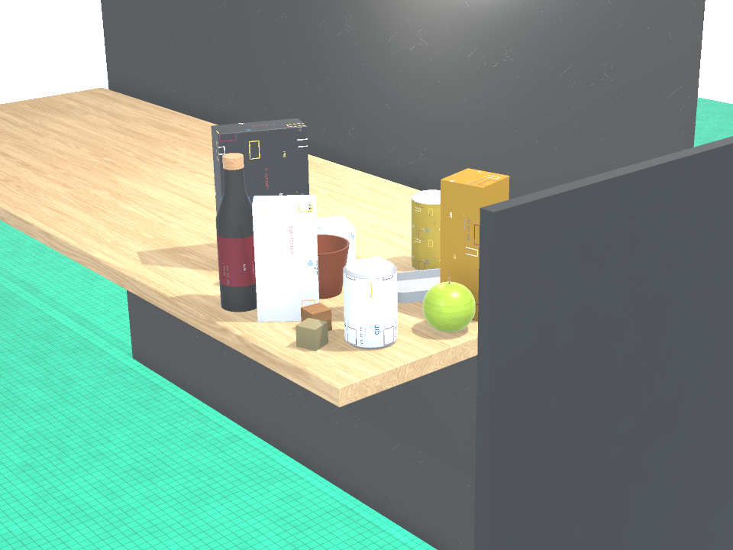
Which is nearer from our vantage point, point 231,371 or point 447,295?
point 447,295

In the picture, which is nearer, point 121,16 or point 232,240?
point 232,240

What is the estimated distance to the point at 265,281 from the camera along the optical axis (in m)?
1.792

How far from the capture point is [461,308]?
1.734m

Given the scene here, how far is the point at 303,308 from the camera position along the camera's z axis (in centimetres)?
177.6

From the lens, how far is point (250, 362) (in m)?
3.127

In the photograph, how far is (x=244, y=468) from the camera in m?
3.038

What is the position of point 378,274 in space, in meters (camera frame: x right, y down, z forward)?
(0.016, -0.001, 1.681)

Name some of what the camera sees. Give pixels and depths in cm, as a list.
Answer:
- cube [311, 334]: 171.0 cm
- can [426, 230]: 196.1 cm

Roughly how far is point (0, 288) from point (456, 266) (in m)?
2.763

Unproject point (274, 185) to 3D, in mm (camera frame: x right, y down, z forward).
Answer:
(-146, -143, 1985)

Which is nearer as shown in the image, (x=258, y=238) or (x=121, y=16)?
(x=258, y=238)

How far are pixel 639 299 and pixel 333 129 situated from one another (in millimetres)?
1248

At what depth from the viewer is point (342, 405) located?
1.622 m

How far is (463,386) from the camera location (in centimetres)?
249.4

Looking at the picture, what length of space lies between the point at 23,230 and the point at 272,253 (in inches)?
28.51

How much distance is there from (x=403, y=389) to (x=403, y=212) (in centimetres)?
51.3

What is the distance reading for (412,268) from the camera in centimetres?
201.4
